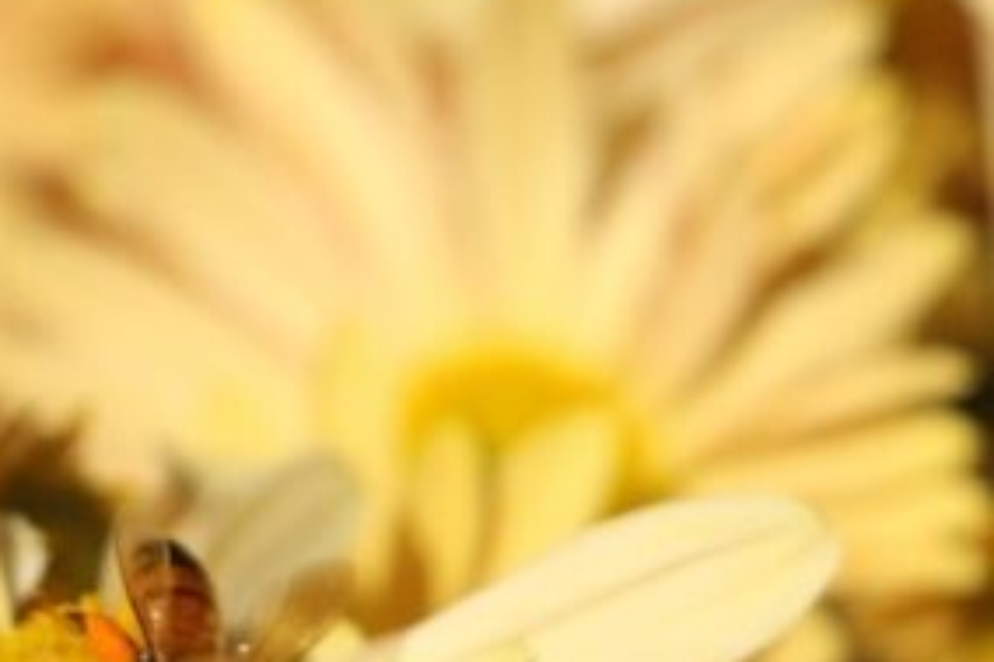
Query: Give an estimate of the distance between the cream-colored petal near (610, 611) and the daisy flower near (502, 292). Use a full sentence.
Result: From the cream-colored petal near (610, 611) to the daisy flower near (502, 292) it is 101 mm.
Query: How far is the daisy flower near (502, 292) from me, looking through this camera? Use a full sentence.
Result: Judging by eye, the daisy flower near (502, 292) is 332 mm from the camera.
